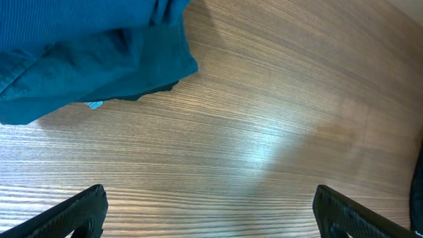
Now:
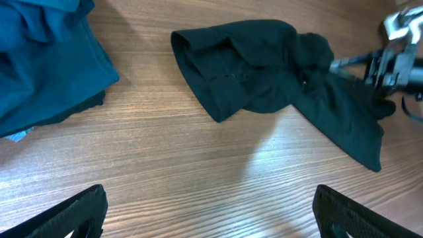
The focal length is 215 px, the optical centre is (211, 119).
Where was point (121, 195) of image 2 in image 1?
[165, 182]
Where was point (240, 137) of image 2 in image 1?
[281, 154]
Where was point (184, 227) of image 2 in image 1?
[211, 227]
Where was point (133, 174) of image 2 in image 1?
[180, 166]
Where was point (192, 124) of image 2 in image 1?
[243, 131]
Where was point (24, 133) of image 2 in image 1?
[101, 102]
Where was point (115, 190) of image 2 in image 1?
[161, 176]
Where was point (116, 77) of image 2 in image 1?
[195, 69]
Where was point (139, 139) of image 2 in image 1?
[193, 132]
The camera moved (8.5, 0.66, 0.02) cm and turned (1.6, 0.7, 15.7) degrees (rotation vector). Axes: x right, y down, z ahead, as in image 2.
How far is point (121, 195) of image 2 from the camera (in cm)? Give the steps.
Match in image 1: (165, 182)
Lens distortion: small
With the camera's turn undone = (165, 182) rotated by (-1.6, -0.7, -15.7) degrees = (182, 199)
Disparity in x = 182 - 121 = 61 px
Pixels from centre = 182 - 211 = -29 px
Depth = (focal length · move right - pixels from centre · move ahead) / disparity = (215 · 8.5 - (-29) · 0.02) / 61 = (1827.5 - (-0.58)) / 61 = 1828.08 / 61 = 30.0 cm
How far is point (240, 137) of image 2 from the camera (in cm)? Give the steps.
Match in image 1: (281, 154)
Lens distortion: small
With the camera's turn undone = (281, 154) rotated by (-1.6, -0.7, -15.7) degrees = (286, 140)
Disparity in x = 286 - 240 = 46 px
Pixels from centre = 286 - 211 = 75 px
Depth = (focal length · move right - pixels from centre · move ahead) / disparity = (215 · 8.5 - 75 · 0.02) / 46 = (1827.5 - 1.5) / 46 = 1826 / 46 = 39.7 cm
